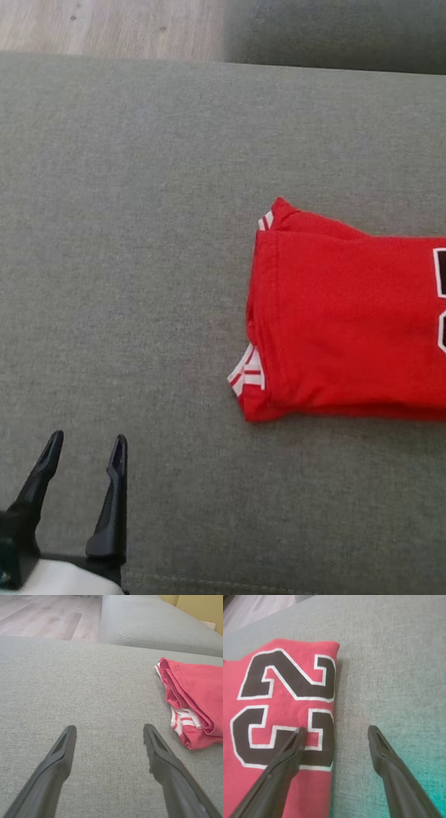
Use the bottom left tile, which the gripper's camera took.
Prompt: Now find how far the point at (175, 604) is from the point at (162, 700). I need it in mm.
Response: 1644 millimetres.

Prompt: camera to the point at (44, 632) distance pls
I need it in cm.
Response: 151.7 centimetres.

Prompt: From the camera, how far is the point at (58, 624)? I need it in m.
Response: 1.743 metres.

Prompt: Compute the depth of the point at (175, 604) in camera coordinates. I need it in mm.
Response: 1540 millimetres.

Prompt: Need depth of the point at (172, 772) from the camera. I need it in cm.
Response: 6.9 centimetres.

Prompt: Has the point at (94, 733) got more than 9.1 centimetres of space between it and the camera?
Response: Yes.

